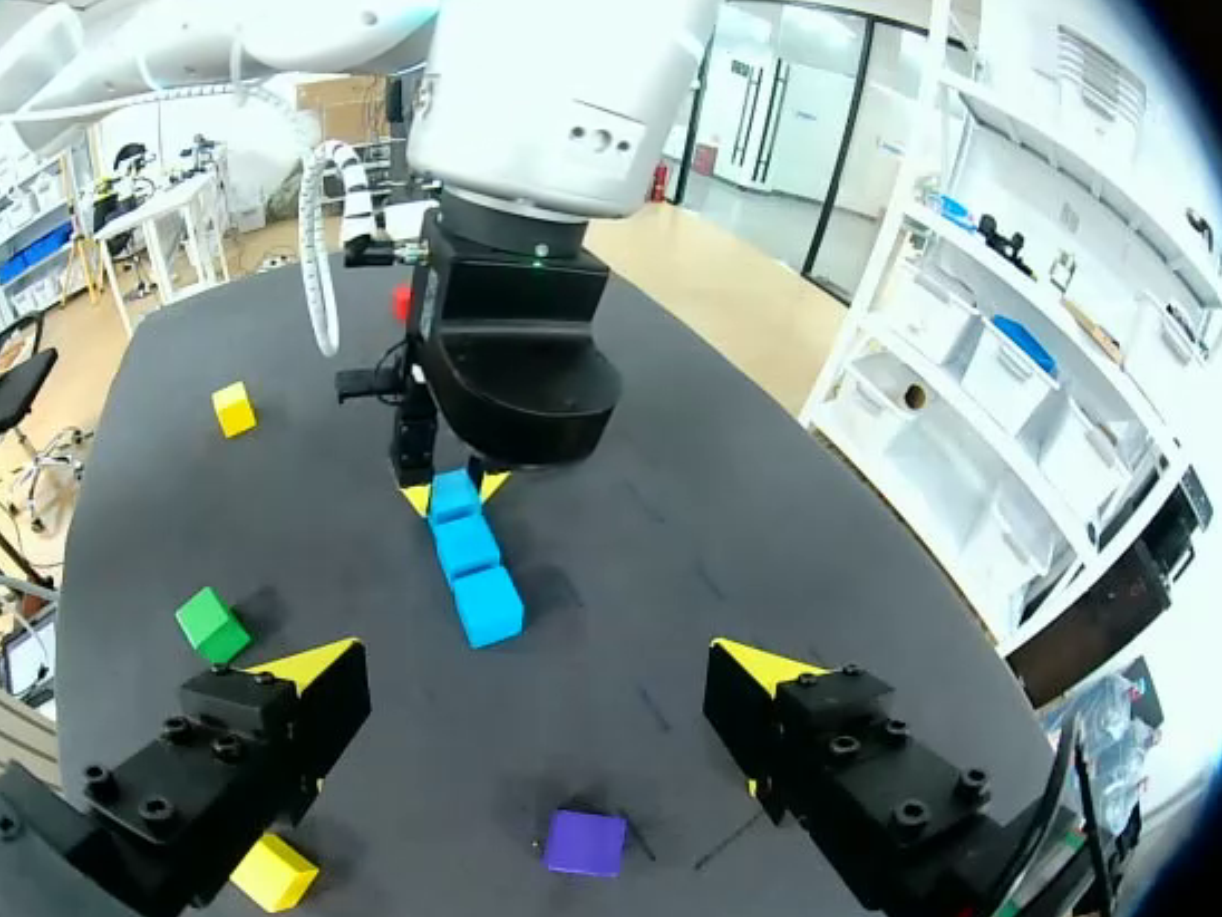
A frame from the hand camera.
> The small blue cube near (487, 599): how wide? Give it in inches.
1.3 in
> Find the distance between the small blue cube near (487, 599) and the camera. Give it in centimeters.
23.8 cm
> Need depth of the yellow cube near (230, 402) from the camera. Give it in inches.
12.7 in
